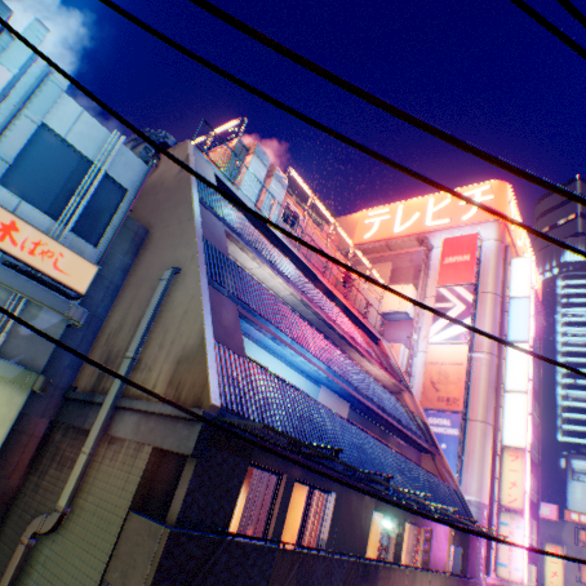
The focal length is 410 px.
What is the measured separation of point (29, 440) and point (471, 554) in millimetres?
18302

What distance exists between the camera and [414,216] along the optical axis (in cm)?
3607

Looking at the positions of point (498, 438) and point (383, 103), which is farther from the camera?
point (498, 438)

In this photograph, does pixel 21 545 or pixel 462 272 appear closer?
pixel 21 545

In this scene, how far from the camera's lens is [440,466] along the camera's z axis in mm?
19962

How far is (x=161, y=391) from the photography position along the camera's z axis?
8.26m

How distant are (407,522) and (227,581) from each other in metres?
12.0

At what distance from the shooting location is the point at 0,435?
7.19 metres

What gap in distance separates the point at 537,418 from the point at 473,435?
53.3 ft

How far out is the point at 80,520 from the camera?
7659 millimetres

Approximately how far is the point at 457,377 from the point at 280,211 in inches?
605

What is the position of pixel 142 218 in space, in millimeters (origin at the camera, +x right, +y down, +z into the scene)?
(-4982, -2439, 13778)

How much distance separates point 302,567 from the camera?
8.77 meters

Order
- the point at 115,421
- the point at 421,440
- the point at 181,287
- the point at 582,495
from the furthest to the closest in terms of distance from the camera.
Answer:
1. the point at 582,495
2. the point at 421,440
3. the point at 181,287
4. the point at 115,421

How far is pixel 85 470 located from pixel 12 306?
3.50m

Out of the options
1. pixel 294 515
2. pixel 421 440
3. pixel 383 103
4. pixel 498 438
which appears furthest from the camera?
pixel 498 438

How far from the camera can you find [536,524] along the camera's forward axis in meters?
32.4

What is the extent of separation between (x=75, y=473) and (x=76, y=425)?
1.57 meters

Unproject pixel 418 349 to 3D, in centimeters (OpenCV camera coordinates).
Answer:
(902, 406, 2946)

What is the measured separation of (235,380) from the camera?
28.0ft

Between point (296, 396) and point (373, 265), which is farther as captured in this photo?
point (373, 265)

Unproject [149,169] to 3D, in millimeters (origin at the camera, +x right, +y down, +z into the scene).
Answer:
(-3389, -2889, 9835)

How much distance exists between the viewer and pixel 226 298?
34.6 feet
